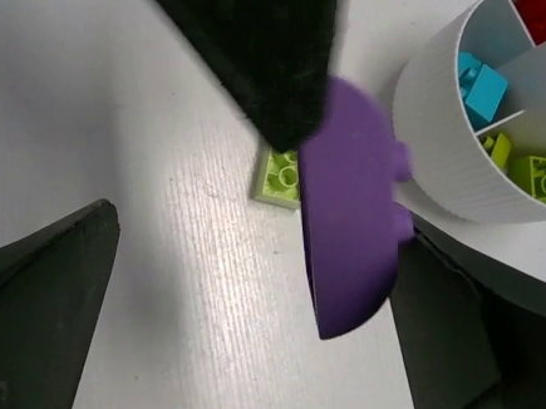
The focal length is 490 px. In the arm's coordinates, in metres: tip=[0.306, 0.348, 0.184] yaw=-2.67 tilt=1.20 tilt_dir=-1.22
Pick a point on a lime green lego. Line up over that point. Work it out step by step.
Lime green lego: pixel (545, 178)
Where the gripper would land: (246, 212)
Offset right in the picture ~ 0.212 m
Offset up in the picture ~ 0.048 m
Picture right, in the arm's axes = (cos(yaw), sin(yaw)) = (cos(-2.67), sin(-2.67)) = (-0.891, -0.454)
Picture up, in the arm's axes = (-sin(yaw), cos(yaw)) = (0.454, -0.891)
Move = offset right * picture right + offset up * picture up = 0.212 * (-0.891, -0.454) + 0.048 * (0.454, -0.891) = (-0.167, -0.139) m
Goal = tip + move = (0.306, 0.348) + (-0.167, -0.139) = (0.139, 0.209) m
Distance to move = sqrt((-0.167)**2 + (-0.139)**2) = 0.217 m
Lined up already (within 0.02 m)? 0.217 >= 0.02, so no
